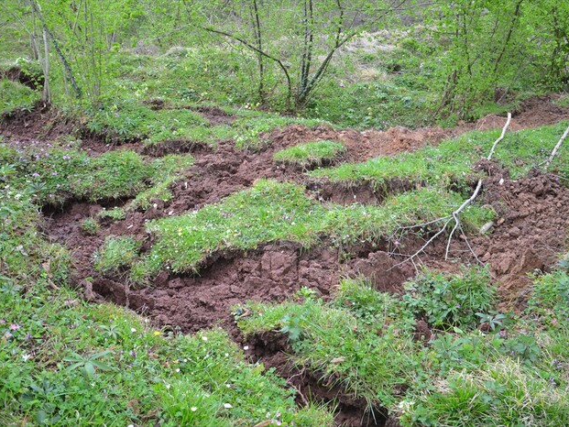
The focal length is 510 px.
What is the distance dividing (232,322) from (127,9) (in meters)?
6.01

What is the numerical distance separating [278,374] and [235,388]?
0.42 metres

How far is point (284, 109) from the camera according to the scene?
10156mm

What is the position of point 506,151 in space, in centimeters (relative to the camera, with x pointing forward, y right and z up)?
(638, 275, 77)

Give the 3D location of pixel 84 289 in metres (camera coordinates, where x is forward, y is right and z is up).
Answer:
(4.19, -1.63, -0.62)

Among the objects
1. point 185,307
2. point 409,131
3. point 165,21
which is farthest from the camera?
point 165,21

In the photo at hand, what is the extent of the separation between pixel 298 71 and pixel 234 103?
1.46 m

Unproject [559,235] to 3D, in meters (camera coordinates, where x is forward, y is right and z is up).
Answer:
(4.79, 2.56, -0.20)

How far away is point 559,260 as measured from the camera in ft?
13.7

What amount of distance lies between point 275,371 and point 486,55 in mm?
6796

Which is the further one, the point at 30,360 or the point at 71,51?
the point at 71,51

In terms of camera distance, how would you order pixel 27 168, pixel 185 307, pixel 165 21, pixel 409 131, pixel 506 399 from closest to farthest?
pixel 506 399 → pixel 185 307 → pixel 27 168 → pixel 409 131 → pixel 165 21

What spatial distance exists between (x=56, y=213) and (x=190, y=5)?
4.83m

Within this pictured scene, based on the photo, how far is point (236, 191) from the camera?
20.4ft

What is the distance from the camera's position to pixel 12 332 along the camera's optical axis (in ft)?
10.4

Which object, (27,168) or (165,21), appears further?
(165,21)

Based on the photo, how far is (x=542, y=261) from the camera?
4305 millimetres

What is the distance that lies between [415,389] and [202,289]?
86.5 inches

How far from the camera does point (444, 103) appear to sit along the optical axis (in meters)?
9.20

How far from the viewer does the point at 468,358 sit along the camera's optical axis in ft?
11.1

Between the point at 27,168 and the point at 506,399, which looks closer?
the point at 506,399

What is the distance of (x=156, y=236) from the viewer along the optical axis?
5.34 meters

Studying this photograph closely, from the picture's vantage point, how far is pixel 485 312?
13.2 feet
